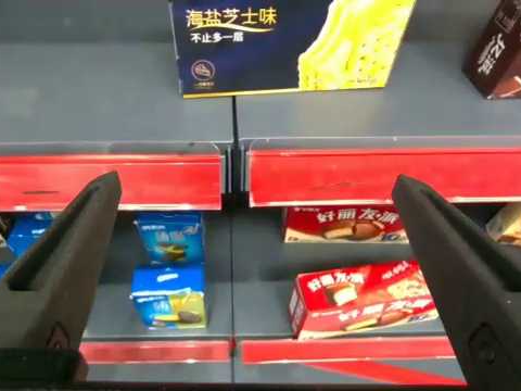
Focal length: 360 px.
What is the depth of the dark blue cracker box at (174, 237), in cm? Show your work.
Real size ≈ 9.5 cm
Endpoints: (143, 238), (203, 237)
Size in pixels = √((203 - 143)² + (238 - 237)²) = 60 px
Distance = focal length · real size / size in pixels = 360 · 9.5 / 60 = 57.0 cm
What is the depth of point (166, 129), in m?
0.24
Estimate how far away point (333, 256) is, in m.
0.63
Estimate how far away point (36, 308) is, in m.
0.07
